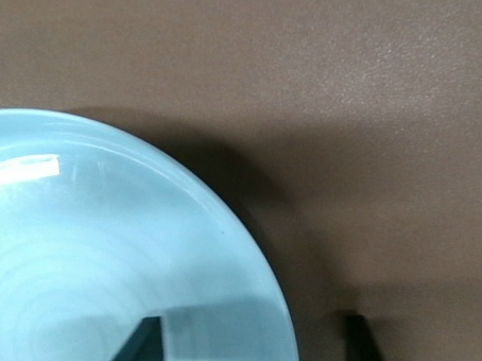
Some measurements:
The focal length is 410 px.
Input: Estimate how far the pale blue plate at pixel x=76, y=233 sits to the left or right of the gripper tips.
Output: It's 2.6 inches left.
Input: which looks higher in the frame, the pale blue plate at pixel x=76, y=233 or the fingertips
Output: The pale blue plate at pixel x=76, y=233 is higher in the frame.
